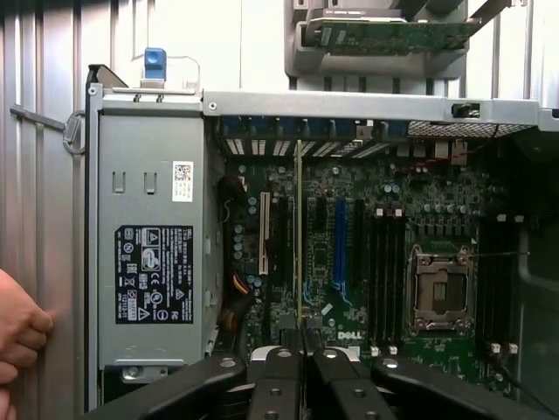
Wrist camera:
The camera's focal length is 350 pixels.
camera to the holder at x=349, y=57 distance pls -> Roughly 38.3 cm.
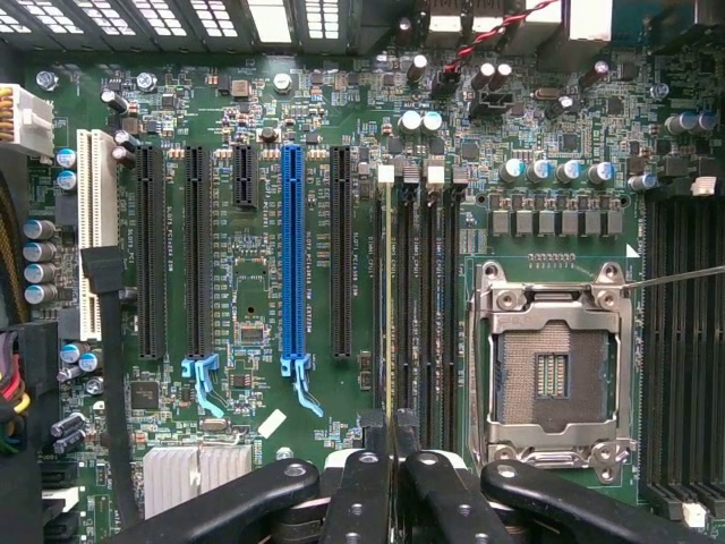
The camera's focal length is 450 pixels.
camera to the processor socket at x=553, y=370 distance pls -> Roughly 20.2 cm.
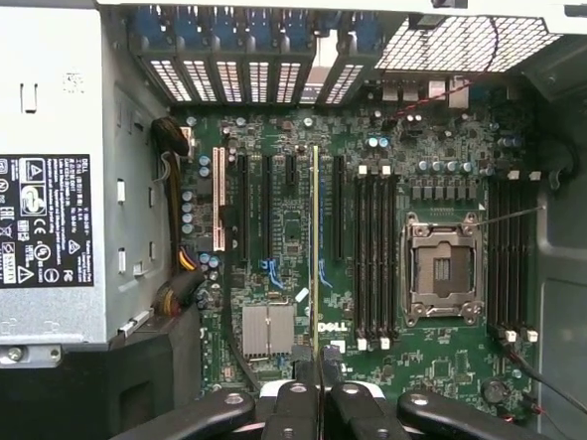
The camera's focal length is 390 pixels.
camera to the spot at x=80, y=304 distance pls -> Roughly 18.9 cm.
